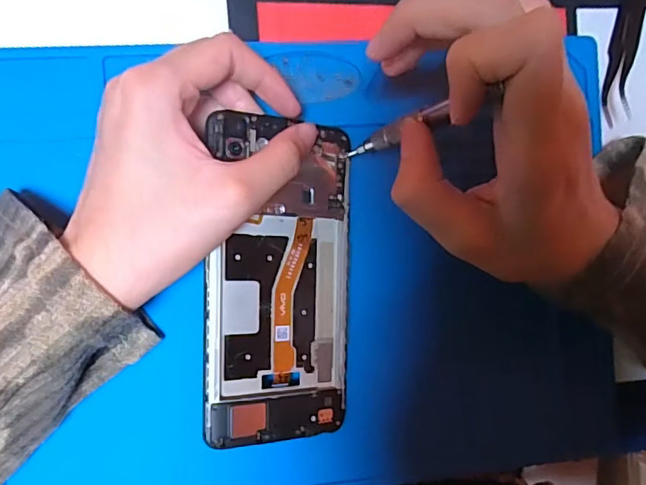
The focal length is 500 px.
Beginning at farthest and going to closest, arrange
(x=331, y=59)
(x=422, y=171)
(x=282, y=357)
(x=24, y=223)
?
(x=331, y=59)
(x=282, y=357)
(x=24, y=223)
(x=422, y=171)

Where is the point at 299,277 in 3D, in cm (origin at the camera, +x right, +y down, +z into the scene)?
(-1.1, 1.8, 24.3)

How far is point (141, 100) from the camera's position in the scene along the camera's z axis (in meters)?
0.190

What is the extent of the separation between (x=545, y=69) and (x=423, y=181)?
0.182 ft

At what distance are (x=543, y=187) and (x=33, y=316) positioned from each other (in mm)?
188

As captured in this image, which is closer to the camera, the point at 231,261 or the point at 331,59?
the point at 231,261

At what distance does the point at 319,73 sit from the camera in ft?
0.853

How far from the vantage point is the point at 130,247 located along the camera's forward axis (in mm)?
194

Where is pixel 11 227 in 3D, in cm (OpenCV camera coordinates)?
(-12.8, -0.5, 21.1)

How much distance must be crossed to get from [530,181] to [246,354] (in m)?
0.142

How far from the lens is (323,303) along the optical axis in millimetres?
248

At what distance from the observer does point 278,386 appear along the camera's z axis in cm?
23.6

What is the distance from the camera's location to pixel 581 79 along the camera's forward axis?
0.279m

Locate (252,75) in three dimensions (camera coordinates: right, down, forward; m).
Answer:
(-0.030, -0.070, 0.222)

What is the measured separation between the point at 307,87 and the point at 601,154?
16.1cm

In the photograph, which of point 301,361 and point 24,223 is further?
point 301,361

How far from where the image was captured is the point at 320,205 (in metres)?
0.246

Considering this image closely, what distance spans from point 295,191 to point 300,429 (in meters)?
0.114

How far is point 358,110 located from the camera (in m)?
0.263

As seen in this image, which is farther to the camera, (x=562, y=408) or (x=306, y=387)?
(x=562, y=408)

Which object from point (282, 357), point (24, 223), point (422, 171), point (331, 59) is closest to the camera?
point (422, 171)

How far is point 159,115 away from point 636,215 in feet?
0.658

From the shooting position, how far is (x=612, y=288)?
0.687 feet
